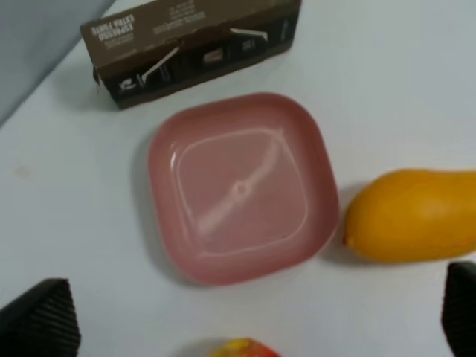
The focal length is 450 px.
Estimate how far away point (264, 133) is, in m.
0.345
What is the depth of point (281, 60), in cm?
36.1
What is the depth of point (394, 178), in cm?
28.8
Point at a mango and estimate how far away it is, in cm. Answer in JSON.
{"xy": [413, 215], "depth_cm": 27.3}
